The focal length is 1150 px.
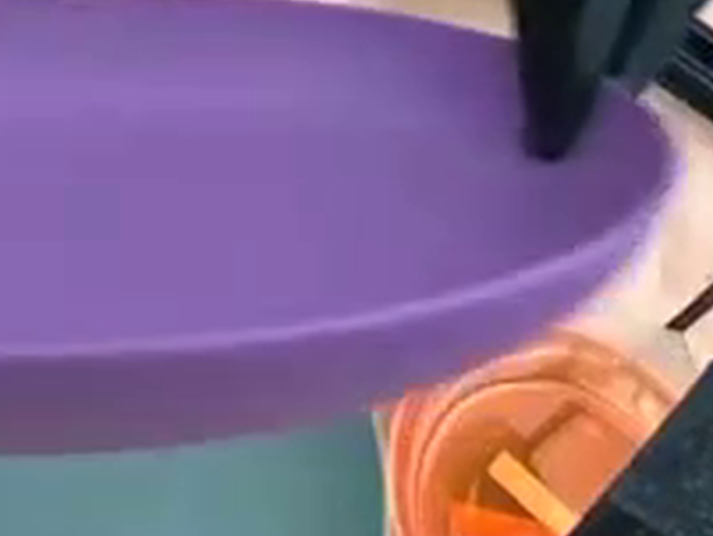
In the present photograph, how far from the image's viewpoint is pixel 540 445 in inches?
15.57

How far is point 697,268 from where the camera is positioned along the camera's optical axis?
0.583m

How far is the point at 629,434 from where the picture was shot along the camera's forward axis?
1.356ft

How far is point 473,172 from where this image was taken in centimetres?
24.8

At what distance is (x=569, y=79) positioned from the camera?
239 millimetres

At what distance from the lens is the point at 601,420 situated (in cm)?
41.1

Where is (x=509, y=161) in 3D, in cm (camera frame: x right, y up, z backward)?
(3.3, 2.3, -25.0)

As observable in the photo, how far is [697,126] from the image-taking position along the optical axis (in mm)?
669

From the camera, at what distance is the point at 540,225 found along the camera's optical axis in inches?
8.59

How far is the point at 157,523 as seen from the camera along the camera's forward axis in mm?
318
